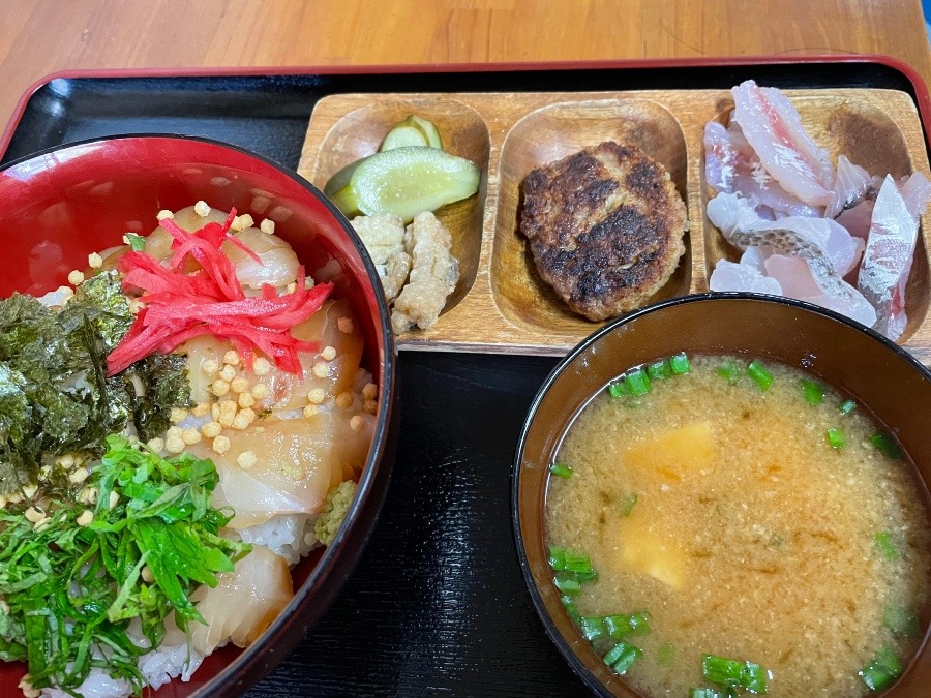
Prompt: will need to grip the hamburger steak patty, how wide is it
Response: 0.058 m

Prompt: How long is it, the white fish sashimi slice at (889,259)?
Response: 0.052 m

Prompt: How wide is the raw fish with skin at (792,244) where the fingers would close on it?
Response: 0.024 m

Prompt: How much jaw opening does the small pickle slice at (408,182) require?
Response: 0.027 m

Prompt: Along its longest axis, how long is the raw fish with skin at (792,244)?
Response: 0.067 m

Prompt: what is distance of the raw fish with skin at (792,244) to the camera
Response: 0.304 m

